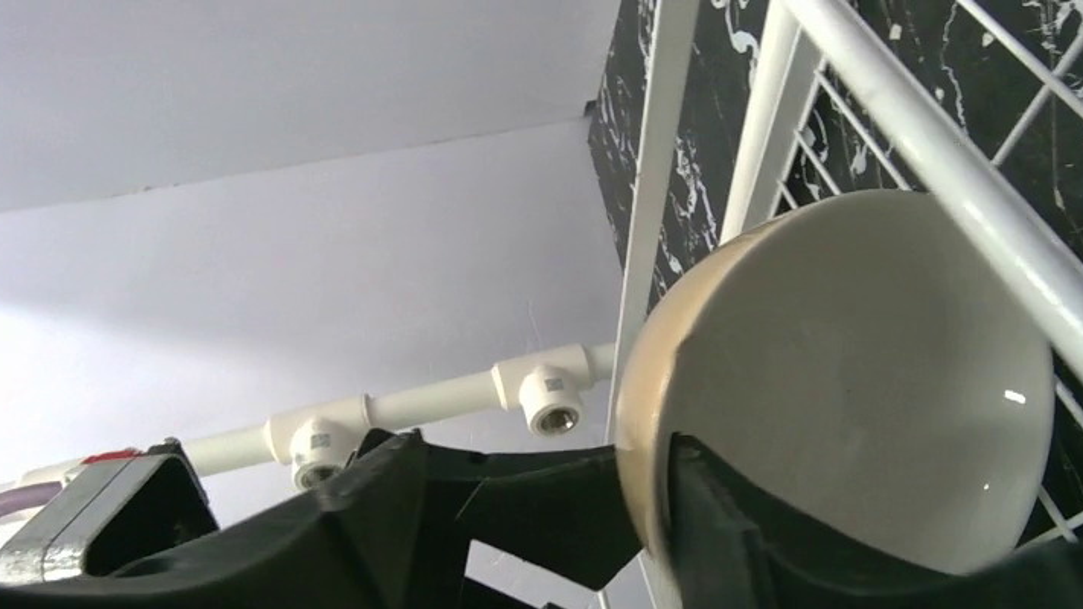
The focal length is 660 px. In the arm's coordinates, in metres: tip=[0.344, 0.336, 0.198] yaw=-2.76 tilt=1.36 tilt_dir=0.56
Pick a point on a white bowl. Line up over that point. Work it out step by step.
White bowl: pixel (843, 353)
Going straight down, the gripper lands at: (640, 429)
Gap right in the picture ≈ -0.018 m (measured parallel to the ground, though from here the point appears right of the landing spot)
Gap up in the picture ≈ -0.018 m (measured parallel to the ground, though from here the point appears above the landing spot)
Picture right, in the arm's axes = (cos(yaw), sin(yaw)) = (cos(-2.76), sin(-2.76)) = (-0.928, -0.372)
Picture up, in the arm's axes = (-sin(yaw), cos(yaw)) = (0.372, -0.928)
Move = gap right × picture right + gap up × picture up = -0.018 × (-0.928, -0.372) + (-0.018) × (0.372, -0.928) = (0.010, 0.023) m
Target = tip + move = (0.344, 0.336) + (0.010, 0.023) = (0.354, 0.359) m
Distance to move = √(0.010² + 0.023²) = 0.025 m
Lined up already (within 0.02 m)? 0.025 ≥ 0.02, so no
